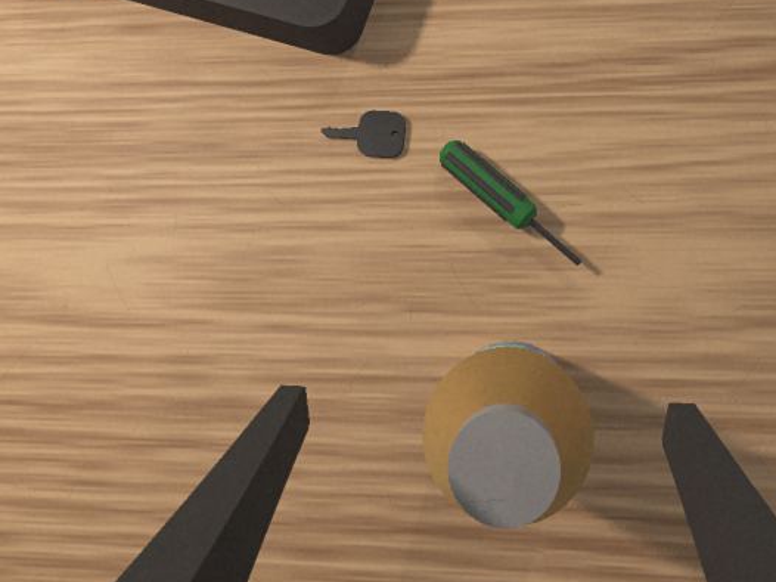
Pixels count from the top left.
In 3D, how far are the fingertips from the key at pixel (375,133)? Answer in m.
0.213m
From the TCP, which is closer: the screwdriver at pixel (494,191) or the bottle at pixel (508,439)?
the bottle
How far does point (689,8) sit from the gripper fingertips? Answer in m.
0.276m
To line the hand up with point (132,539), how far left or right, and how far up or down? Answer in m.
0.190m to the left, 0.168m down
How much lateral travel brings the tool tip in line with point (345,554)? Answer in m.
0.072m to the left
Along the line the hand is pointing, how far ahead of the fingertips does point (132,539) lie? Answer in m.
0.090m
